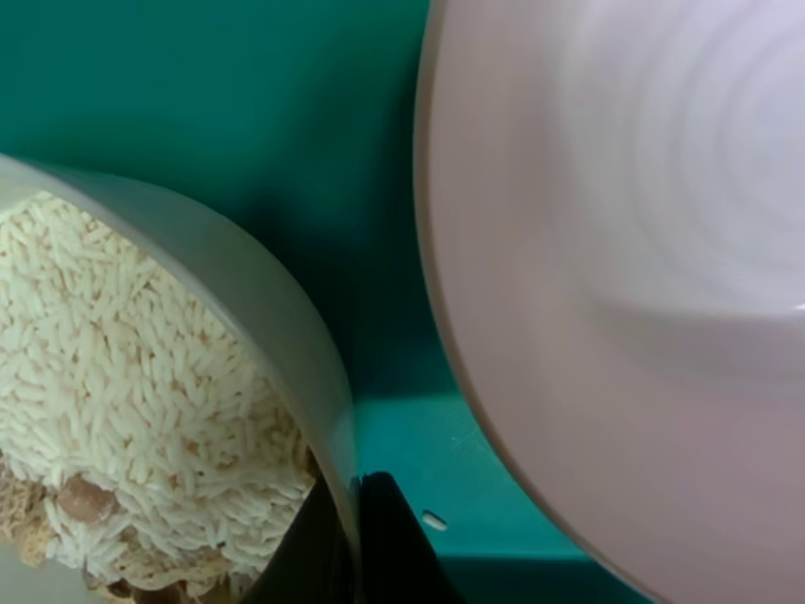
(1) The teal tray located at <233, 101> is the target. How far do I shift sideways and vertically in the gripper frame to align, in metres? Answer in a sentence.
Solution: Move the gripper 0.022 meters left and 0.062 meters up.
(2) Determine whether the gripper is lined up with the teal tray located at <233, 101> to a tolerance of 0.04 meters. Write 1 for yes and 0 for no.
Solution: 0
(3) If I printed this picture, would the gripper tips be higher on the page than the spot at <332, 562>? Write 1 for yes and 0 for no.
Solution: 1.
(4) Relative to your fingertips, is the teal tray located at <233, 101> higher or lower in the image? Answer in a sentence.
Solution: The teal tray located at <233, 101> is higher in the image.
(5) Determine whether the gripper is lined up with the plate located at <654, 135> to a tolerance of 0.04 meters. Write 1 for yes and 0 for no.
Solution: 0
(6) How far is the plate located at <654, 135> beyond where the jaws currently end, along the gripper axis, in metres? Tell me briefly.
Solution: Around 0.017 meters forward.
